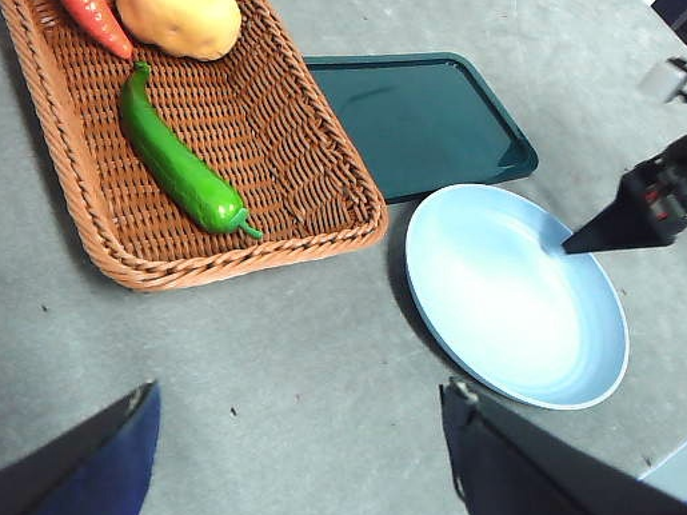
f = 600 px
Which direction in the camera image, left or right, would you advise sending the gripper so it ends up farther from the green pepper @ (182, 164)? right
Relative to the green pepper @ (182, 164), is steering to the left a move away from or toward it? toward
